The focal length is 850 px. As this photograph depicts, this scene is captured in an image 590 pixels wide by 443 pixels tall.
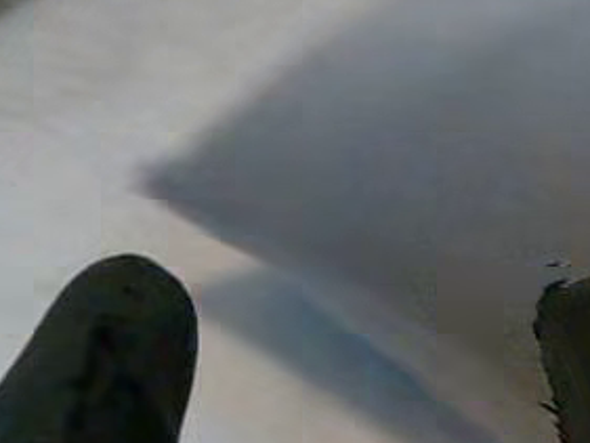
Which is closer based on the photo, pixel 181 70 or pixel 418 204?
pixel 418 204

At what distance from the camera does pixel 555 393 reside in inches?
3.90

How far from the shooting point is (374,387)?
0.320m

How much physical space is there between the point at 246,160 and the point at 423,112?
0.219 ft

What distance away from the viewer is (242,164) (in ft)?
0.912

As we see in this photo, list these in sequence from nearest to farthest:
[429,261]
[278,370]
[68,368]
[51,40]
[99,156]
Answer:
[68,368], [429,261], [278,370], [99,156], [51,40]

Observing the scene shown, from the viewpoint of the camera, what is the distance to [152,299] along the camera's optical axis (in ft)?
0.289

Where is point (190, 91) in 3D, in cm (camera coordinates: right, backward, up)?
(-6.5, -52.6, 8.0)

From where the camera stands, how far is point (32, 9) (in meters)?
0.642

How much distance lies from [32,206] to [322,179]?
9.38 inches

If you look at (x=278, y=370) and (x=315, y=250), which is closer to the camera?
(x=315, y=250)

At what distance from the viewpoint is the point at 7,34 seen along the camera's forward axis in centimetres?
61.4

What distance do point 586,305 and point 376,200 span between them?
15.0 cm

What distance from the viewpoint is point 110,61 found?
1.883 feet

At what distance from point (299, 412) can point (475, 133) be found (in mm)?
141

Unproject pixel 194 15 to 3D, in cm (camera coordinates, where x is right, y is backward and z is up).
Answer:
(-7.4, -61.9, 14.9)

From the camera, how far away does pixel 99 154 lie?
0.479 meters

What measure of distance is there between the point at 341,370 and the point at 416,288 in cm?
10.8

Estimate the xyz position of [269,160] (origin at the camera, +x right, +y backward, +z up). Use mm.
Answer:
(-8, -272, 19)

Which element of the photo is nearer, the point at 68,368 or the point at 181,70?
the point at 68,368

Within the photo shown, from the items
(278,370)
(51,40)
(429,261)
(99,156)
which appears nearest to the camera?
(429,261)

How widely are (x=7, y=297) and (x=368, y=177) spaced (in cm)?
21.6

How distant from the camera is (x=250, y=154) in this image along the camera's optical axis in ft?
0.909
